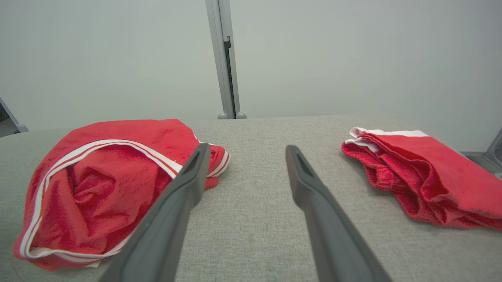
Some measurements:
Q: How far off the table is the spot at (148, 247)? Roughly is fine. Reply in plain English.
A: Measured up from the table, the spot at (148, 247) is at 128 mm.
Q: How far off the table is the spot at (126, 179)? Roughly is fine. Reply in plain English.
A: Measured up from the table, the spot at (126, 179) is at 57 mm.
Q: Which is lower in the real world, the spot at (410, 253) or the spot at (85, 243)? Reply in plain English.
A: The one that's lower is the spot at (410, 253).
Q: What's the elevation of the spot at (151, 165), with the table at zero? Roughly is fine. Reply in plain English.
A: Relative to the table, the height of the spot at (151, 165) is 54 mm.
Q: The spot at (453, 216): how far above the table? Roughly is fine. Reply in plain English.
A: Measured up from the table, the spot at (453, 216) is at 23 mm.
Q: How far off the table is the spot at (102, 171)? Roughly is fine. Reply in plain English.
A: Measured up from the table, the spot at (102, 171) is at 68 mm.
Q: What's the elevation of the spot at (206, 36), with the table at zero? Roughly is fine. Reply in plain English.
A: Measured up from the table, the spot at (206, 36) is at 130 mm.
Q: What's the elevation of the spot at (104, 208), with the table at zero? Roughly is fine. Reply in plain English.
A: Measured up from the table, the spot at (104, 208) is at 44 mm.
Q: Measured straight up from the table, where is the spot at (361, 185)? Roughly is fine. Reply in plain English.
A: Relative to the table, the height of the spot at (361, 185) is 0 mm.
